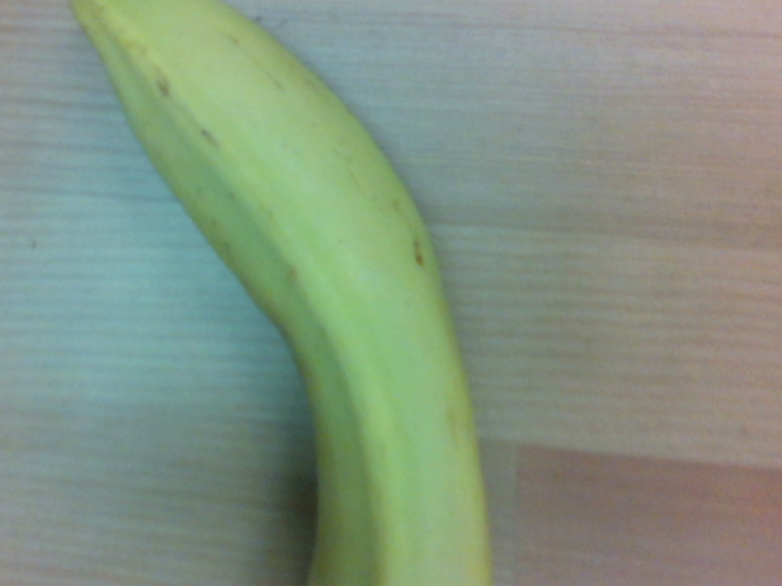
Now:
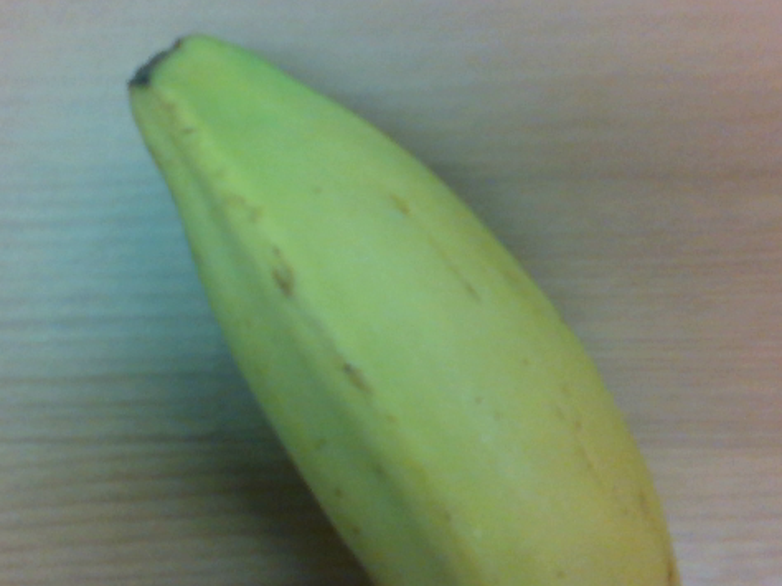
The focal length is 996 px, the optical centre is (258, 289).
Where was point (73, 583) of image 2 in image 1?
[127, 306]
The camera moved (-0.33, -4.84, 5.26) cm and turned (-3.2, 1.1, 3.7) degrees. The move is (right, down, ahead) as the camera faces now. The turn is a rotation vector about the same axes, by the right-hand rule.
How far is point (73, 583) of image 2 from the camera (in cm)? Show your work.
Match in image 1: (127, 306)
Lens distortion: small
Without the rotation = (127, 306) rotated by (3.2, -1.1, -3.7) degrees = (107, 259)
Shift in y = 259 - 583 = -324 px
Pixels from centre = 259 - 289 = -30 px
Depth = (focal length * move down - pixels from centre * move ahead) / shift = (996 * (-4.84) - (-30) * 5.26) / (-324) = (-4820.64 - (-157.8)) / (-324) = -4662.84 / (-324) = 14.4 cm
